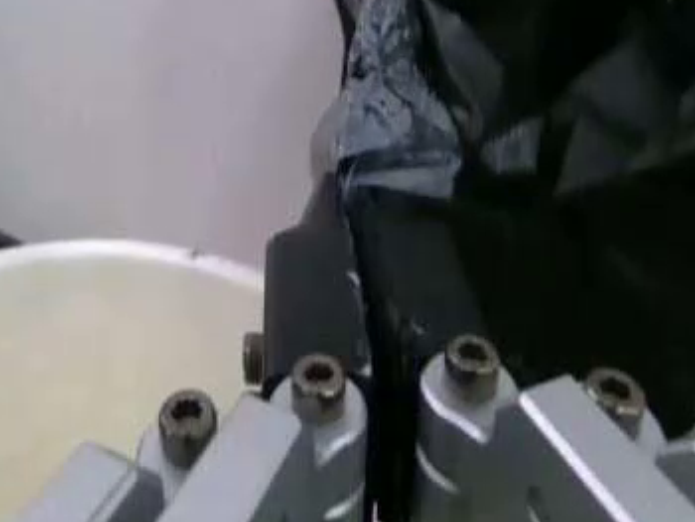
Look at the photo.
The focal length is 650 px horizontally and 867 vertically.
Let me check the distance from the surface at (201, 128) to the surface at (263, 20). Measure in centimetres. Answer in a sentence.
The straight-line distance between the surface at (201, 128) and the surface at (263, 20) is 9.5 cm.
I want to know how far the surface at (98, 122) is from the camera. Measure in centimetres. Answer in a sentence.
From the look of it, the surface at (98, 122) is 59.2 cm from the camera.
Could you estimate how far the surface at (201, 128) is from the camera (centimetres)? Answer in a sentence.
From the lens, the surface at (201, 128) is about 54.6 cm away.
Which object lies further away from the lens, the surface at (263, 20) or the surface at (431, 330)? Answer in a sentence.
Between the surface at (263, 20) and the surface at (431, 330), the greater distance from the camera belongs to the surface at (263, 20).
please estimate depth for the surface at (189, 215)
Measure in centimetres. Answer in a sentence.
The surface at (189, 215) lies at roughly 57.3 cm from the camera.
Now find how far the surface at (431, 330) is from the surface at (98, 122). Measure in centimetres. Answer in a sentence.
A string stretched from the surface at (98, 122) to the surface at (431, 330) would measure 56.3 cm.
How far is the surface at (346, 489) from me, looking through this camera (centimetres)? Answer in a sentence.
The depth at the surface at (346, 489) is 8.9 cm.
